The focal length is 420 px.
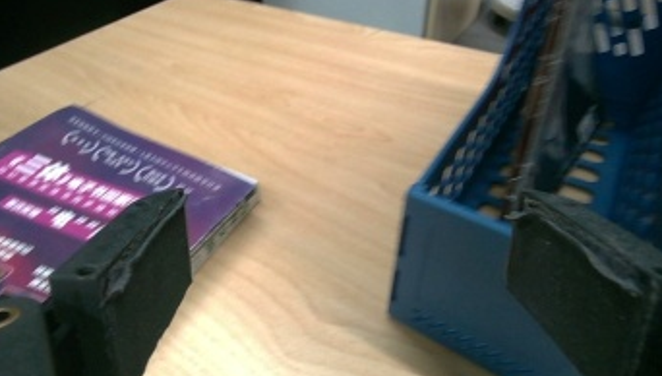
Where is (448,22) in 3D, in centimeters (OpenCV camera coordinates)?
(45.0, -64.0, 163.5)

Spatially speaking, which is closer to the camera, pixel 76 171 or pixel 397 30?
pixel 76 171

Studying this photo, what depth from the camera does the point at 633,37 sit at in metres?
0.305

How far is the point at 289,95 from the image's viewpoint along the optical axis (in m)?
0.384

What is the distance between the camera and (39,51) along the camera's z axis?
1325mm

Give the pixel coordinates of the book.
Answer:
(68, 206)

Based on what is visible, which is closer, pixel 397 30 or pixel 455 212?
pixel 455 212

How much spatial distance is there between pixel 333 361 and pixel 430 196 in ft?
0.325

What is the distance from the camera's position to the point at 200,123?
0.354m

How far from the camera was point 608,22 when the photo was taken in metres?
0.307

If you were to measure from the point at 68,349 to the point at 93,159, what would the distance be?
0.835 ft

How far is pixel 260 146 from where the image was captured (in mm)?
329

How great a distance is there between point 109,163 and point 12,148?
0.079 metres

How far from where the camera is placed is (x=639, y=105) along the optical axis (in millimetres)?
325

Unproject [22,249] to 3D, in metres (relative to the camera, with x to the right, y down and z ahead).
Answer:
(-0.171, 0.034, 0.224)

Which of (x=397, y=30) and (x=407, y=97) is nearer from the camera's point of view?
(x=407, y=97)

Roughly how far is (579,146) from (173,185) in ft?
0.925

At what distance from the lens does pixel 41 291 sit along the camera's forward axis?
204mm
